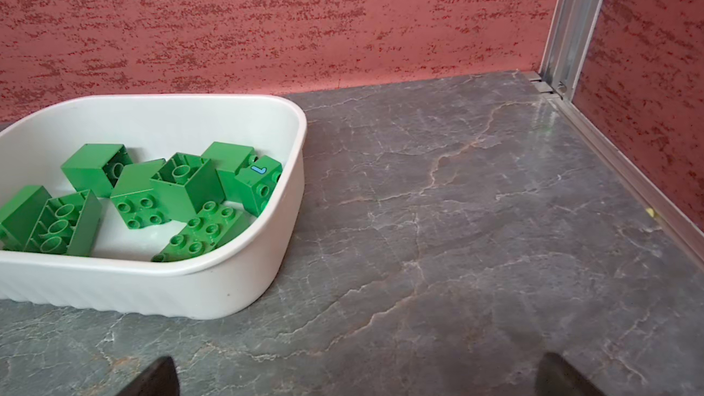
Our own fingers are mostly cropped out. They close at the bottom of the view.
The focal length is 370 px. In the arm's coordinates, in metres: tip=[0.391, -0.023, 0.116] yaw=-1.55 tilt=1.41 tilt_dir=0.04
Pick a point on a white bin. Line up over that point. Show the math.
White bin: at (206, 286)
Going straight down, the gripper lands: below the picture
Error right in the picture ~ -0.079 m
Error up in the picture ~ 0.075 m
Picture right, in the arm's axes = (cos(yaw), sin(yaw)) = (cos(-1.55), sin(-1.55)) = (0.021, -1.000)
Picture up, in the arm's axes = (-sin(yaw), cos(yaw)) = (1.000, 0.021)
Move = error right * picture right + error up * picture up = -0.079 * (0.021, -1.000) + 0.075 * (1.000, 0.021) = (0.073, 0.081) m
New position = tip + move = (0.391, -0.023) + (0.073, 0.081) = (0.464, 0.058) m
Length of the move = sqrt(0.073**2 + 0.081**2) = 0.109 m
Lined up to begin with (within 0.02 m)? 0.109 >= 0.02, so no
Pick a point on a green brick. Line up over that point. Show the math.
Green brick: at (94, 165)
Going straight down, the gripper lands: below the picture
Error right in the picture ~ -0.214 m
Error up in the picture ~ 0.198 m
Picture right, in the arm's axes = (cos(yaw), sin(yaw)) = (cos(-1.55), sin(-1.55)) = (0.021, -1.000)
Picture up, in the arm's axes = (-sin(yaw), cos(yaw)) = (1.000, 0.021)
Move = error right * picture right + error up * picture up = -0.214 * (0.021, -1.000) + 0.198 * (1.000, 0.021) = (0.194, 0.218) m
New position = tip + move = (0.391, -0.023) + (0.194, 0.218) = (0.585, 0.195) m
Length of the move = sqrt(0.194**2 + 0.218**2) = 0.292 m
Lined up to begin with (within 0.02 m)? 0.292 >= 0.02, so no
